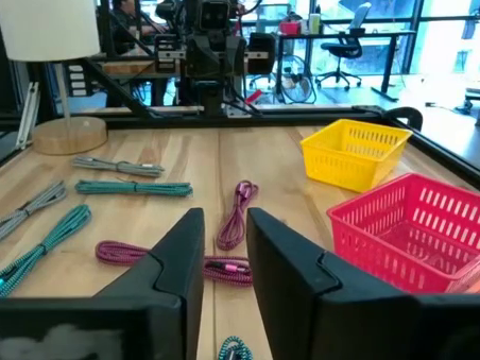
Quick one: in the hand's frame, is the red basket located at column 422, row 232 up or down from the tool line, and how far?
Down: 14.1 centimetres.
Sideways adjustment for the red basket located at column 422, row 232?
Right: 23.2 centimetres.
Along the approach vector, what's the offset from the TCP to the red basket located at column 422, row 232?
Roughly 23.1 centimetres.
